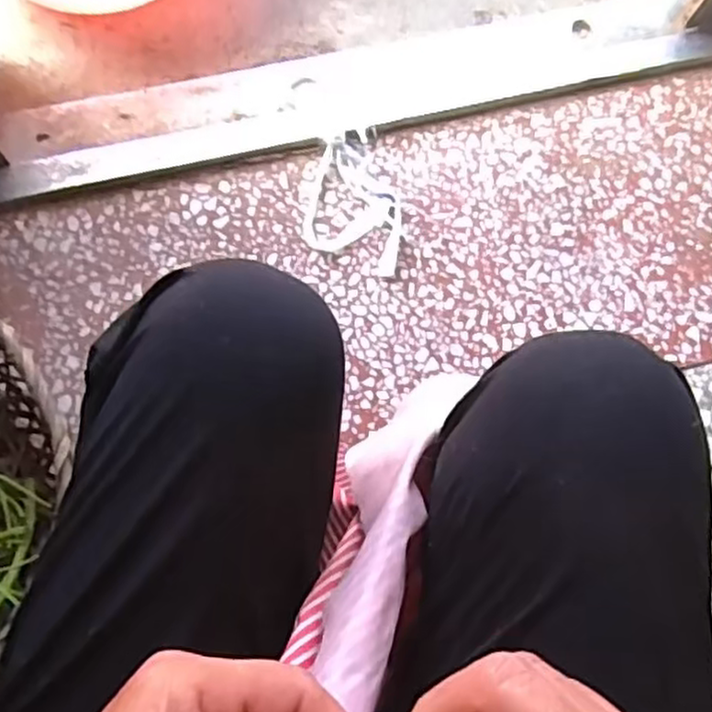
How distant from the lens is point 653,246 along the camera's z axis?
822 mm

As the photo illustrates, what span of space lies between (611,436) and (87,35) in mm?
830

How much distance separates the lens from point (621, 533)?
306 millimetres

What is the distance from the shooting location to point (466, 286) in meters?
0.802

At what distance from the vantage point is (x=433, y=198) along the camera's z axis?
82.5 centimetres

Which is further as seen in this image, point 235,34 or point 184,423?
point 235,34

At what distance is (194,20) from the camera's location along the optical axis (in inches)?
35.10

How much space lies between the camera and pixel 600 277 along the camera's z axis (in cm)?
81.0

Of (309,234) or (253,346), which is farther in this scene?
(309,234)

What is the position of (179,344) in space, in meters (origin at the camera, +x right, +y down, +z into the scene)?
(-0.078, -0.005, 0.321)

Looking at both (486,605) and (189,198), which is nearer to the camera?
(486,605)

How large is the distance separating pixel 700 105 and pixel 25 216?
0.792 m

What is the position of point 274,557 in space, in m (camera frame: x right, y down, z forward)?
(-0.037, 0.092, 0.333)

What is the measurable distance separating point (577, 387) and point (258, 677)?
0.182 meters

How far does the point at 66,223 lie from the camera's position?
0.806 metres

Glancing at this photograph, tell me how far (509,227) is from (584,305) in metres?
0.121

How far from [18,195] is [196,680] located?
2.392 ft

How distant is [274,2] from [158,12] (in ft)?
0.471

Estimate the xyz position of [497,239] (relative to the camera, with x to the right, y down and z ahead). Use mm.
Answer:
(160, -131, 819)

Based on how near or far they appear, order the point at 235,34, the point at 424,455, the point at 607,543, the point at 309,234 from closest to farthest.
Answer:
1. the point at 607,543
2. the point at 424,455
3. the point at 309,234
4. the point at 235,34

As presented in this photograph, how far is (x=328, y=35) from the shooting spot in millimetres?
898

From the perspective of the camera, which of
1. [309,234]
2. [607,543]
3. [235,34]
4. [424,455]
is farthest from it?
[235,34]

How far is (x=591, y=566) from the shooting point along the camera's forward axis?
30.7cm
